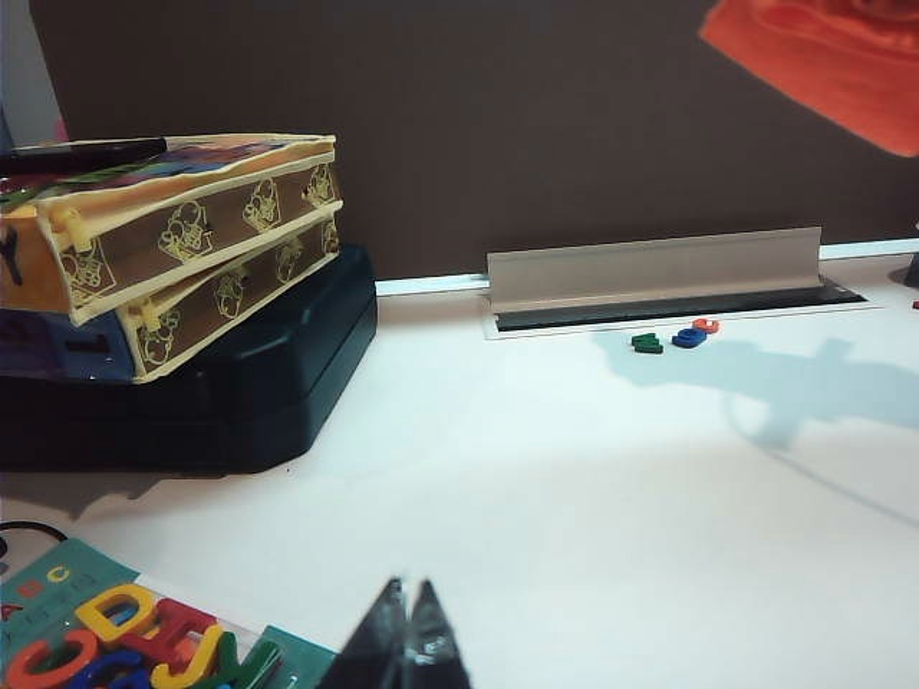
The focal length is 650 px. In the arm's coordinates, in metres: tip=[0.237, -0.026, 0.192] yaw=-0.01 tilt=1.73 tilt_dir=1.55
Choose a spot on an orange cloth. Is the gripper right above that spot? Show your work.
Orange cloth: at (843, 56)
Where the gripper would land: below the picture
Offset right in the picture ≈ 0.230 m
Offset up in the picture ≈ 0.339 m
Picture right, in the arm's axes = (cos(yaw), sin(yaw)) = (cos(-0.01), sin(-0.01)) = (1.000, -0.010)
Picture up, in the arm's axes = (-sin(yaw), cos(yaw)) = (0.010, 1.000)
Move = offset right * picture right + offset up * picture up = 0.230 * (1.000, -0.010) + 0.339 * (0.010, 1.000) = (0.233, 0.337) m
New position = tip + move = (0.237, -0.026) + (0.233, 0.337) = (0.470, 0.311) m
Length of the move = sqrt(0.233^2 + 0.337^2) = 0.410 m
Lined up (within 0.02 m)? 0.410 >= 0.02, so no
